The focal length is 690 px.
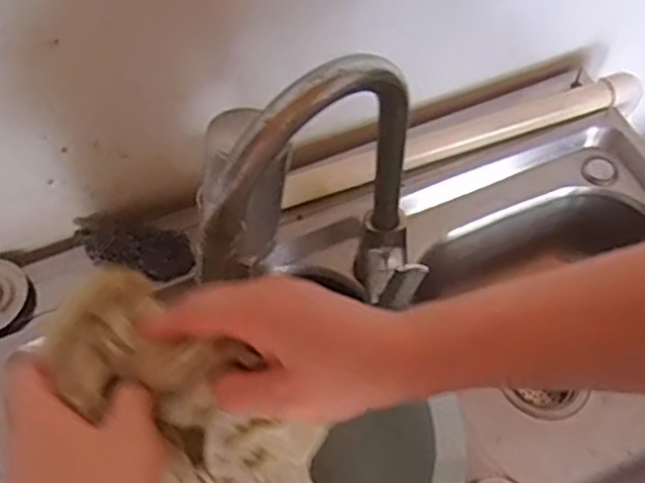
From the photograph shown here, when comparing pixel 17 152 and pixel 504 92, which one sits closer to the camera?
pixel 17 152

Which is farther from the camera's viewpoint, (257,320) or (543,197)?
(543,197)

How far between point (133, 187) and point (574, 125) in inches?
19.64

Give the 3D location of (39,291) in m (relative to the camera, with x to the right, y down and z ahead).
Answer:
(-0.302, 0.053, 0.737)

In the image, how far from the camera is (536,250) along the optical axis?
81.9 cm

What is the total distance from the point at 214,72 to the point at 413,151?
0.25 metres

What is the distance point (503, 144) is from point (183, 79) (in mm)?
376

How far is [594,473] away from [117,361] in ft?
2.03

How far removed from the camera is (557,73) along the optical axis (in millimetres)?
835

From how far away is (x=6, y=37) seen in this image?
536mm

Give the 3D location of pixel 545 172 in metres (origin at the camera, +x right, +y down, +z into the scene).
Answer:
(0.254, -0.079, 0.784)

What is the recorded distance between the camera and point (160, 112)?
643mm

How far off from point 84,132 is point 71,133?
0.44 inches

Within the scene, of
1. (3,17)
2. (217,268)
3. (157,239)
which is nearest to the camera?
(217,268)

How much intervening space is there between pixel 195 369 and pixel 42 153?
0.38 meters

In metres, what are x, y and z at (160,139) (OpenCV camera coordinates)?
(-0.159, -0.100, 0.675)

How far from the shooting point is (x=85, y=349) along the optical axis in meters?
0.36

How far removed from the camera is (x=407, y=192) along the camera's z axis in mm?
778

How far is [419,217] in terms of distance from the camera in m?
0.76

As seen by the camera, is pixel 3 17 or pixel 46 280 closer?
pixel 3 17

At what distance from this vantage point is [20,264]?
732mm

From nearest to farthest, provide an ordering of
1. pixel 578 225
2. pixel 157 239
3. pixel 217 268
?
pixel 217 268
pixel 157 239
pixel 578 225

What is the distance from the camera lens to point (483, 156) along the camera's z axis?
0.79m
